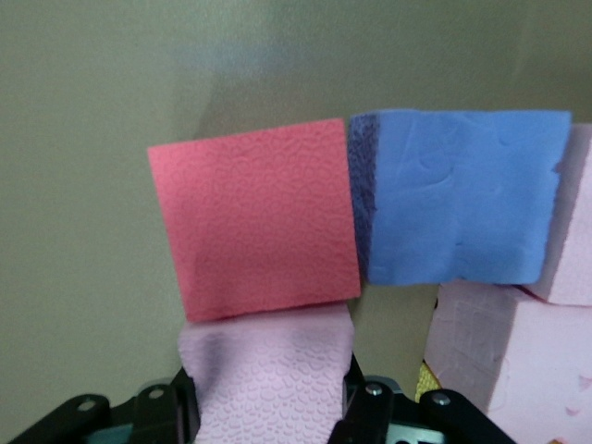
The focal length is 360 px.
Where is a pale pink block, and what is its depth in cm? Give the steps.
Pixel: (268, 372)
Opposite edges: (197, 391), (347, 370)
Span in pixels = sqrt((347 - 197)^2 + (391 - 370)^2) = 151 px
Real span ≈ 5.1 cm
Distance = focal length * real span / span in pixels = 360 * 5.1 / 151 = 12.2 cm
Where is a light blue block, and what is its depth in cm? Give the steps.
Pixel: (455, 187)
Opposite edges: (459, 111), (459, 277)
Span in pixels = 277 - 111 = 166 px
Real span ≈ 5.4 cm
Distance = focal length * real span / span in pixels = 360 * 5.4 / 166 = 11.7 cm
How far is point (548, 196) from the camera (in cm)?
11.5
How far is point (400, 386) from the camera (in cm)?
20.2
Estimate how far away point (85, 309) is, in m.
0.182
